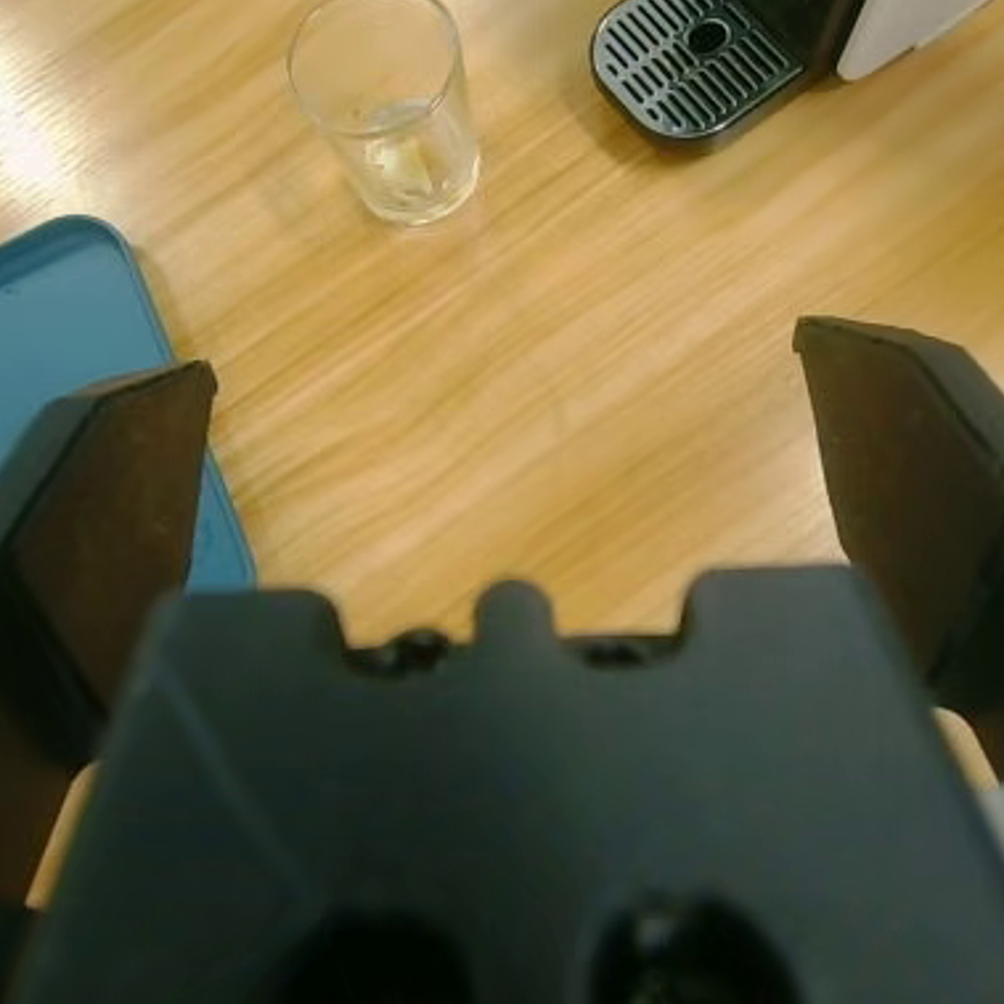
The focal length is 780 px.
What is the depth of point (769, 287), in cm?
36.3
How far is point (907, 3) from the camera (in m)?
0.333
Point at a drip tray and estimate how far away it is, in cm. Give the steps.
Position in the image: (682, 51)
Edges: (625, 0), (743, 118)
Size in the image = √((743 - 625)² + (118 - 0)²) = 167 px
Physical size ≈ 8.2 cm
Distance = focal length × physical size / size in the image = 780 × 8.2 / 167 = 38.3 cm
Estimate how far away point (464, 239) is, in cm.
38.6
